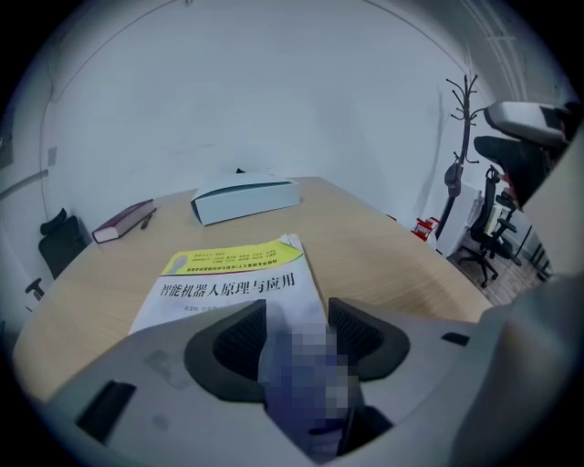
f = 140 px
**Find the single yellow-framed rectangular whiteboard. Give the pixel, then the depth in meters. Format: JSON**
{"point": null, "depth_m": null}

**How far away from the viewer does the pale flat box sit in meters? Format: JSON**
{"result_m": 0.278}

